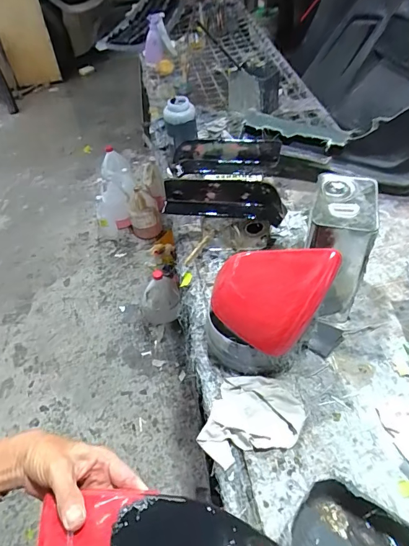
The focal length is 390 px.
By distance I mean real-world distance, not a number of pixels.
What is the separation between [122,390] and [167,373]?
0.591 ft

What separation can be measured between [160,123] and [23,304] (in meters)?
1.048

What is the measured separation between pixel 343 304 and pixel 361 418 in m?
0.223

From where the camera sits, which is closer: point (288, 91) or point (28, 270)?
point (288, 91)

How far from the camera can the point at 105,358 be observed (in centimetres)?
159.0

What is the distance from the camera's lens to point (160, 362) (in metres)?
1.548

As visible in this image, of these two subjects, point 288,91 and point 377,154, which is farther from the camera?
point 288,91

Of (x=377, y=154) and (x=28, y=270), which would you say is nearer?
(x=377, y=154)

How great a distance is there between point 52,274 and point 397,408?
1.702 meters

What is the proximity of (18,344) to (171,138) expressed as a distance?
1101 millimetres

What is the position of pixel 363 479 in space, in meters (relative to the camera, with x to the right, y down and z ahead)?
(0.236, 0.307, 0.584)

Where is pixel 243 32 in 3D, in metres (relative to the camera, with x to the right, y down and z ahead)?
(0.188, -1.149, 1.881)

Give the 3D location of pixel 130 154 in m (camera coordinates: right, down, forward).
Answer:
(-0.483, -0.773, 2.561)

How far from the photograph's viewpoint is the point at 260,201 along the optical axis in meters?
0.870

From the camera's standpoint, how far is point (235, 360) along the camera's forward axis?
670 mm

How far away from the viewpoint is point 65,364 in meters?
1.578

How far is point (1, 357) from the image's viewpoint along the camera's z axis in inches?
63.25

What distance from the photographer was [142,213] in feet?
6.204

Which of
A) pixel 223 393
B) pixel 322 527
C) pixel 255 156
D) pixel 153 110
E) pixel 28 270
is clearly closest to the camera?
pixel 322 527

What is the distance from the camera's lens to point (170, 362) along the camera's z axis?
5.062 feet

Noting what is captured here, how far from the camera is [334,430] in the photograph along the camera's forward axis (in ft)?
2.086

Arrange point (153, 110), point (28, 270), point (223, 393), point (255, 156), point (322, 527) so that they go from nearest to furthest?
point (322, 527), point (223, 393), point (255, 156), point (153, 110), point (28, 270)

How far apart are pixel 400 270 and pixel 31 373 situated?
1.379 meters
